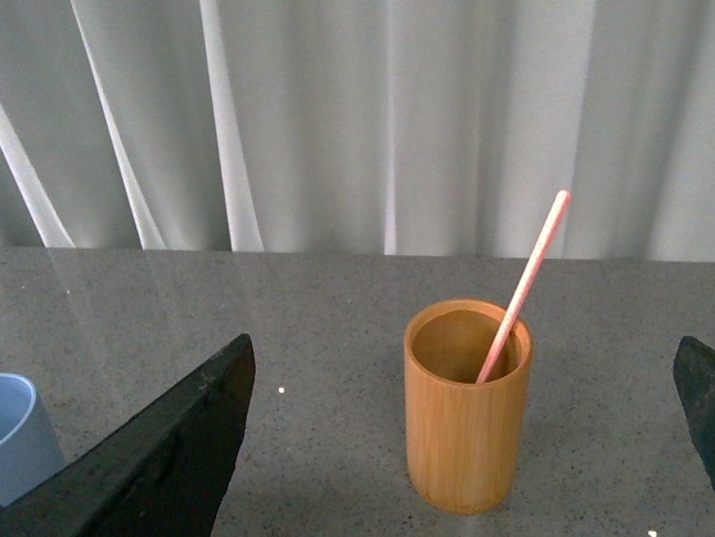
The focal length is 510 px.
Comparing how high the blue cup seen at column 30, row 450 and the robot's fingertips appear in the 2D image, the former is lower.
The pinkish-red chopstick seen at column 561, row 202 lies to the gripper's right.
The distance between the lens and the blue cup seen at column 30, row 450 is 12 in.
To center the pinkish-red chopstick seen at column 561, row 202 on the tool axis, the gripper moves 3 in right and 3 in down.
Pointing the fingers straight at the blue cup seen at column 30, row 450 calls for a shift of 9 in left and 8 in down.
